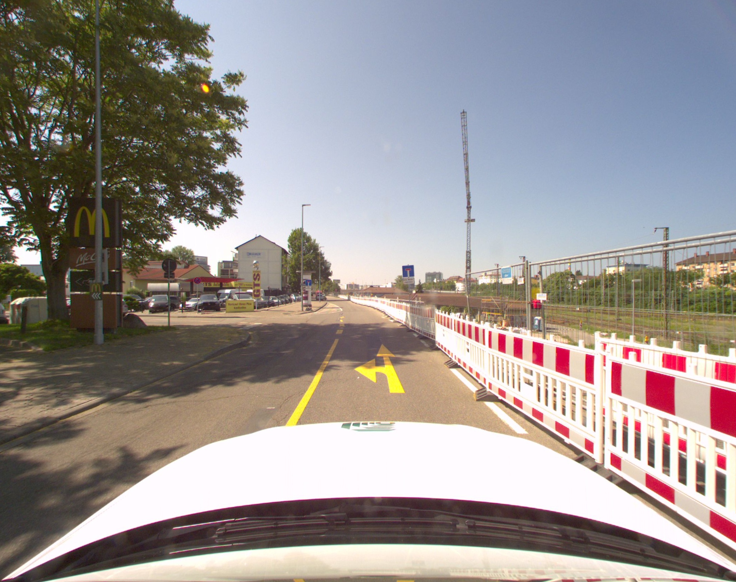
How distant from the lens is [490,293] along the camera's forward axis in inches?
263

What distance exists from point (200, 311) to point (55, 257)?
20.1m

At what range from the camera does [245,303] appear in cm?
2972

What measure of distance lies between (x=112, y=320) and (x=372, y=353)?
28.4 feet

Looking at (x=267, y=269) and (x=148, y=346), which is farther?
(x=267, y=269)

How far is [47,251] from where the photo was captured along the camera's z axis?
11067 mm

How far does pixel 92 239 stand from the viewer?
34.5 ft

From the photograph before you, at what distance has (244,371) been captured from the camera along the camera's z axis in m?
7.02

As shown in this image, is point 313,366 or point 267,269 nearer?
point 313,366

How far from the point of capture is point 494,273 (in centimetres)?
633

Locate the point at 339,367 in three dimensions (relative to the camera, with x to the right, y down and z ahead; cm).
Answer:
(-62, 164, 711)

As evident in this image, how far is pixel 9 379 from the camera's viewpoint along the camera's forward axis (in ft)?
19.0

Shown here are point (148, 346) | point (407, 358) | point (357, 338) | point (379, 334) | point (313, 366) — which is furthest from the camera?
point (379, 334)

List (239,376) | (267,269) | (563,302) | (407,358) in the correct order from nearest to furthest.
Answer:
1. (563,302)
2. (239,376)
3. (407,358)
4. (267,269)

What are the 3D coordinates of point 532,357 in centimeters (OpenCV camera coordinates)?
(190, 76, 383)

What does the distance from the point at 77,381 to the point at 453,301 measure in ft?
244

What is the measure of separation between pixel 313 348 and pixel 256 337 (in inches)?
160

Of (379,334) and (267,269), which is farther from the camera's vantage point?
(267,269)

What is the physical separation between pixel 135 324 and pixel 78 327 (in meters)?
1.75

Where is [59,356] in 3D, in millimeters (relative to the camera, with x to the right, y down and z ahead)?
(-7300, 1536, 7687)

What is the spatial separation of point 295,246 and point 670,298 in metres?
66.9

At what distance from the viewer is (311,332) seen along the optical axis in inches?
552

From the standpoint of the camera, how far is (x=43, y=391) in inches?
202
